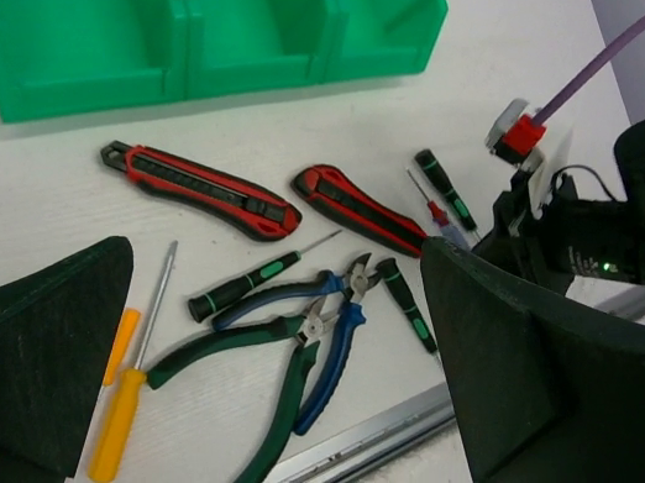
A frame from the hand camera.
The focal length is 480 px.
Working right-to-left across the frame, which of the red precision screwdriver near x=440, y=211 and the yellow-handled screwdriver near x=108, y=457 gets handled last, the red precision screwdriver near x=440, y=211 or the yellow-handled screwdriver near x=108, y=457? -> the yellow-handled screwdriver
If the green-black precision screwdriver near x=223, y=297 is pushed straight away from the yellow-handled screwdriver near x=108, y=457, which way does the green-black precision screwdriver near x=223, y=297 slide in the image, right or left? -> right
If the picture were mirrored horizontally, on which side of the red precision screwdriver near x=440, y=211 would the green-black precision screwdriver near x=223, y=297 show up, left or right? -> right
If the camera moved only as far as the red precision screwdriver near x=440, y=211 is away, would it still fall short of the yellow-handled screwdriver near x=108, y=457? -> no
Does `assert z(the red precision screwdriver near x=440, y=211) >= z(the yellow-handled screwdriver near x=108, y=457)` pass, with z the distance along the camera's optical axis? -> yes
